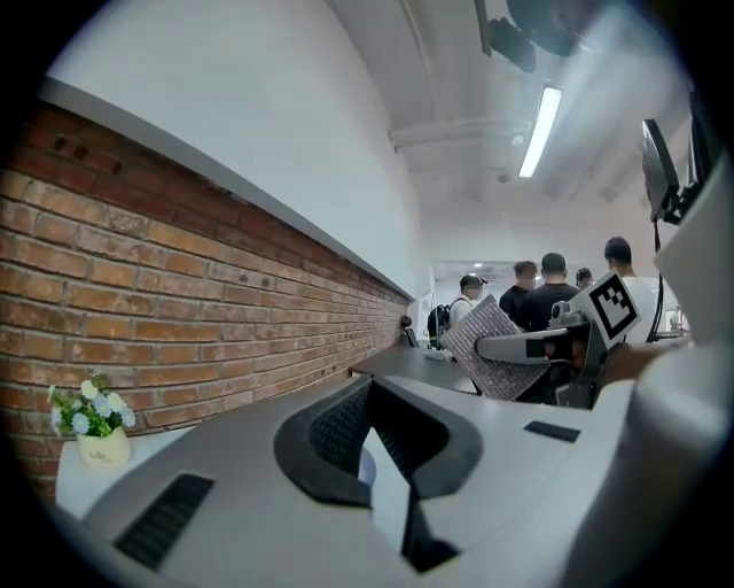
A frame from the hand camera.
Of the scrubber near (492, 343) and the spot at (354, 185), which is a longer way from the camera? The spot at (354, 185).
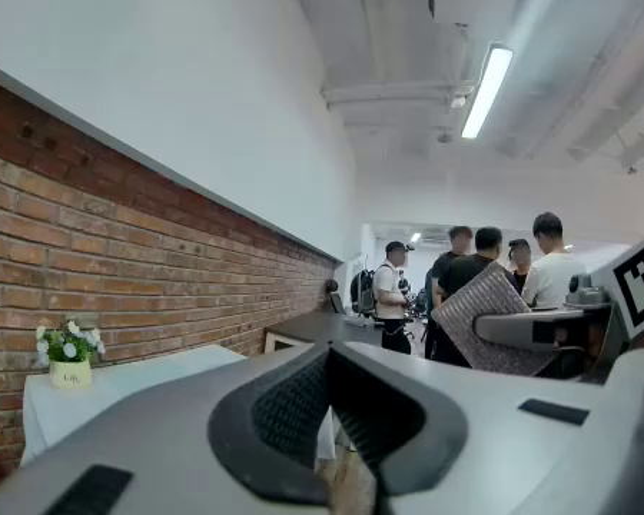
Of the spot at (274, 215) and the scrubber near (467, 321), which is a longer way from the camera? The spot at (274, 215).
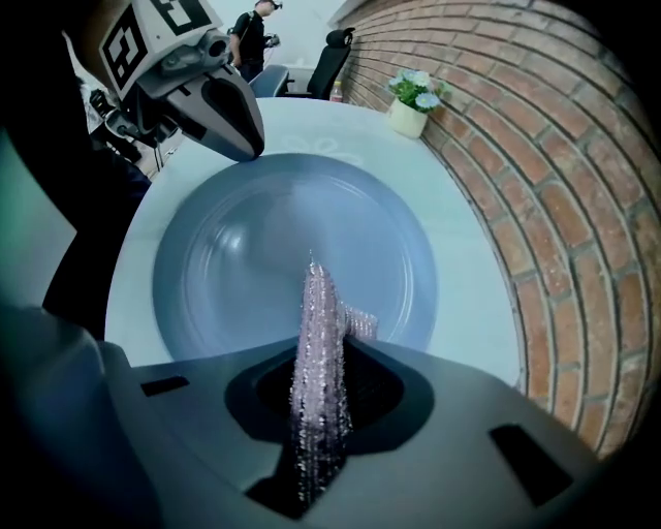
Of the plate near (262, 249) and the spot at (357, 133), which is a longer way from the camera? The spot at (357, 133).
